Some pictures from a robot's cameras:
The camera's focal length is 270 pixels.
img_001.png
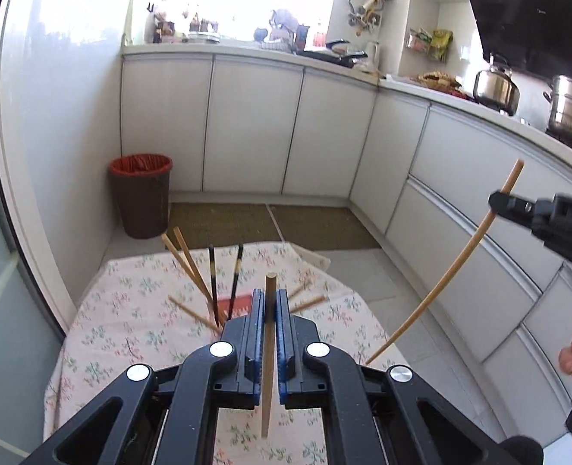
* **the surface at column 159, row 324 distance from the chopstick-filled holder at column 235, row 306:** 155 mm
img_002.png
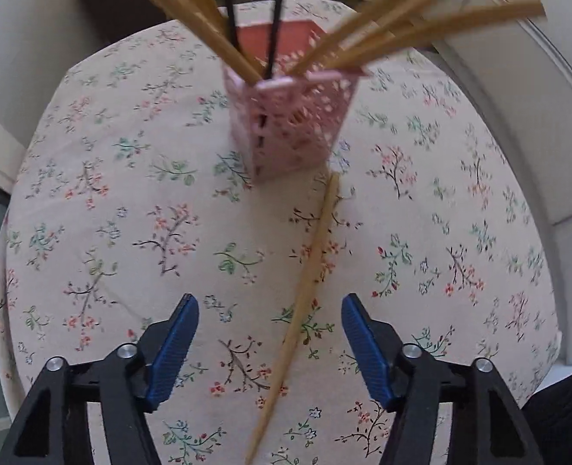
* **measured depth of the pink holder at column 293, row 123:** 155 mm
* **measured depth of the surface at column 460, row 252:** 209 mm
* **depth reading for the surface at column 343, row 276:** 193 mm
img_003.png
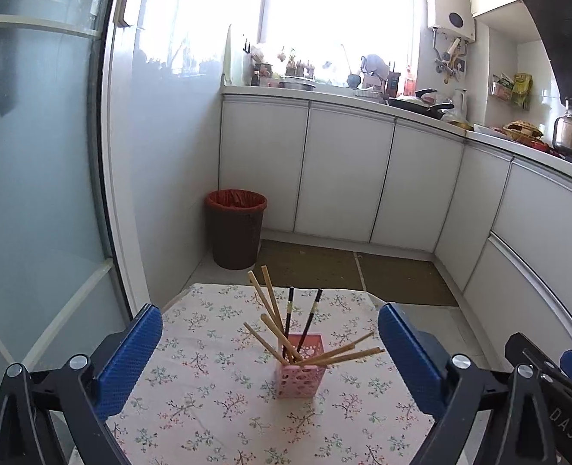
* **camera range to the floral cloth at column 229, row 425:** 330 mm
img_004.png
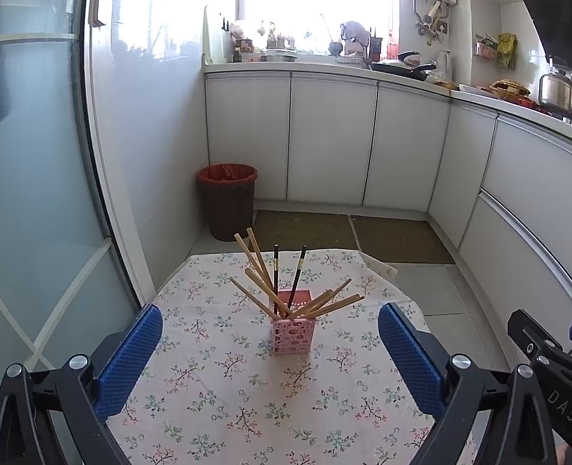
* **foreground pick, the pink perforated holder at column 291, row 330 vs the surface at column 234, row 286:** the pink perforated holder at column 291, row 330
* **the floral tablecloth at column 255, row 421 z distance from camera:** 333 mm
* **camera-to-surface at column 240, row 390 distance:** 379 mm
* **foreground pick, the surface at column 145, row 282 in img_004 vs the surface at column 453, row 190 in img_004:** the surface at column 145, row 282 in img_004
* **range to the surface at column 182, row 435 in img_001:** 41 mm
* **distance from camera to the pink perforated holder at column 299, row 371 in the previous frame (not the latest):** 360 mm
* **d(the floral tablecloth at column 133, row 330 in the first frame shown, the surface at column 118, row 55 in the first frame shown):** 1015 mm
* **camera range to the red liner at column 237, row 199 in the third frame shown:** 1216 mm
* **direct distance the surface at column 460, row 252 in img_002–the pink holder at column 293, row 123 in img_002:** 188 mm
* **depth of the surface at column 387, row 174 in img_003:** 1172 mm
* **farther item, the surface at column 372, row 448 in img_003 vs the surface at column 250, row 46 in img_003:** the surface at column 250, row 46 in img_003
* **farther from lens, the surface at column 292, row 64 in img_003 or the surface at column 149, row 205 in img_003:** the surface at column 292, row 64 in img_003
